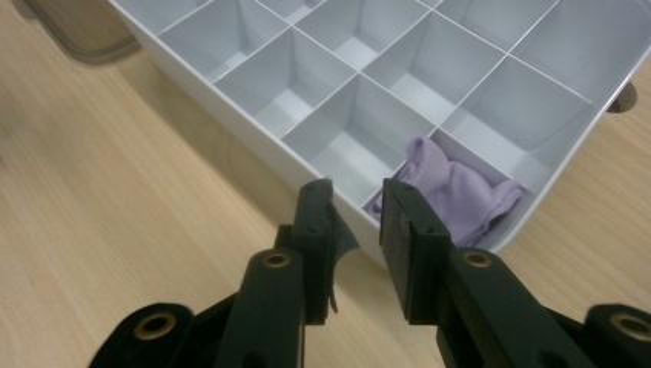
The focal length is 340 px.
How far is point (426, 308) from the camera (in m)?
0.08
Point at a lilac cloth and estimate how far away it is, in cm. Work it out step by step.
Position in the image: (453, 192)
Opposite edges: (416, 139), (495, 221)
Apparent size = √((495 - 416)² + (221 - 139)²) = 114 px
Actual size ≈ 6.3 cm
Distance from the camera = focal length · actual size / apparent size = 340 · 6.3 / 114 = 18.8 cm
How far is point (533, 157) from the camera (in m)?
0.23
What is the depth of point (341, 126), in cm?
24.8
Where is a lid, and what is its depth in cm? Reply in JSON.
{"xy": [83, 31], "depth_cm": 30.5}
